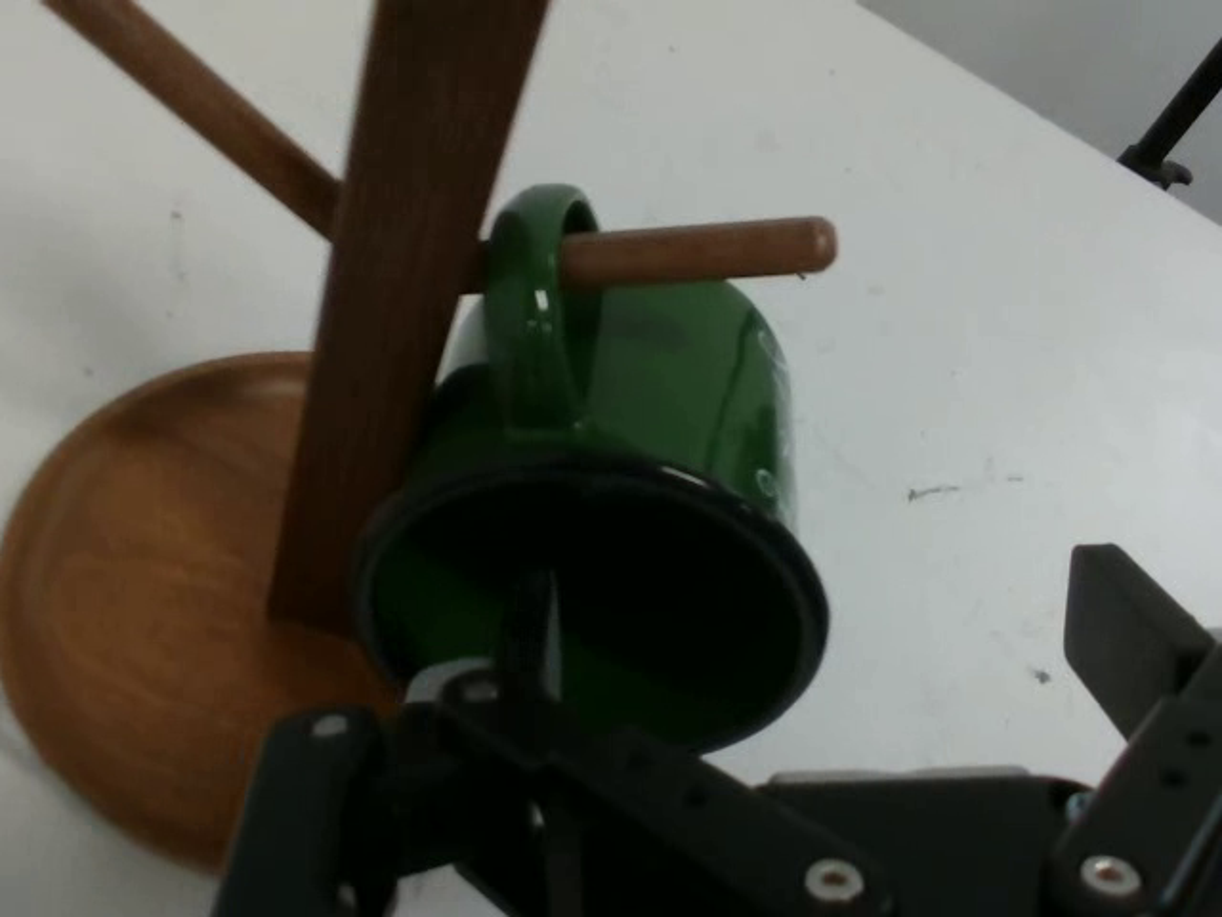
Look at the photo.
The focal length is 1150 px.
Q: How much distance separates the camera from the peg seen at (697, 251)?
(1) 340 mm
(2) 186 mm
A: 2
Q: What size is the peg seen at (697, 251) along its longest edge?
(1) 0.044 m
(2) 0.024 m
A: 1
